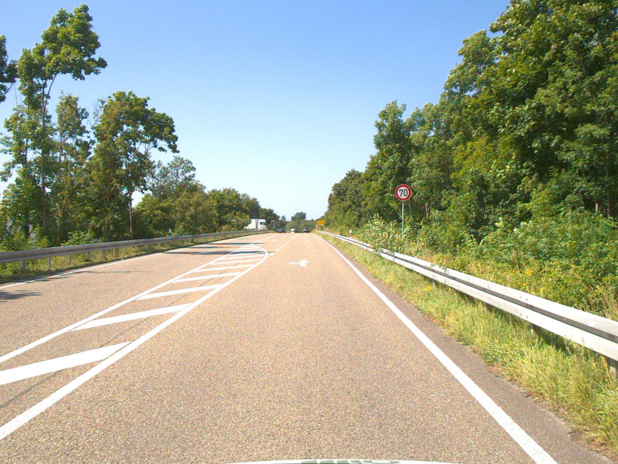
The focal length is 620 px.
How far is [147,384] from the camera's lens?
6043 mm

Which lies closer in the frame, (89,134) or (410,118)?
(410,118)

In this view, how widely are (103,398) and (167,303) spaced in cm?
697

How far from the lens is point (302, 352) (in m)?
7.62

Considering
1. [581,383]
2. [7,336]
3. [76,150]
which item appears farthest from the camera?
[76,150]

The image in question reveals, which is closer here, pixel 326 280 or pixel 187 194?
pixel 326 280

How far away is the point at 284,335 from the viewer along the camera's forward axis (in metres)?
8.90

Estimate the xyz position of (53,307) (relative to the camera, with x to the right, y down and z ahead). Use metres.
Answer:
(-4.87, 1.36, 11.98)

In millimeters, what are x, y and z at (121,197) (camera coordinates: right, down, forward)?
(-12932, -2247, 43205)

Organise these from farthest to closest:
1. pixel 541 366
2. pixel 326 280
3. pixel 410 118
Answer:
pixel 410 118, pixel 326 280, pixel 541 366

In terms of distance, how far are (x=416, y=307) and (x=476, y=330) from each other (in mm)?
3955

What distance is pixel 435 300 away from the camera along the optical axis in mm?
10777

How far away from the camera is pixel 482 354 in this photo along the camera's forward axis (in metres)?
7.46

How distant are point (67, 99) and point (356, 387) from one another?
138 ft

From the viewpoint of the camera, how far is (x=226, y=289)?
15494mm

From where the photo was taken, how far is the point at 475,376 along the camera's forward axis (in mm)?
6407

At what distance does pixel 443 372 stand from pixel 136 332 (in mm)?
4623

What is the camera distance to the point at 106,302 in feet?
41.7

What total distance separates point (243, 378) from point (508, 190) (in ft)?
62.5

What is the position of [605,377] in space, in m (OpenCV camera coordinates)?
(2.55, 1.20, 5.34)

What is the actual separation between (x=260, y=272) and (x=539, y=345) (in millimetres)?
14661

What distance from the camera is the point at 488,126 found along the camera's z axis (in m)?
23.9

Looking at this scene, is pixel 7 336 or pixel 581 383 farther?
pixel 7 336
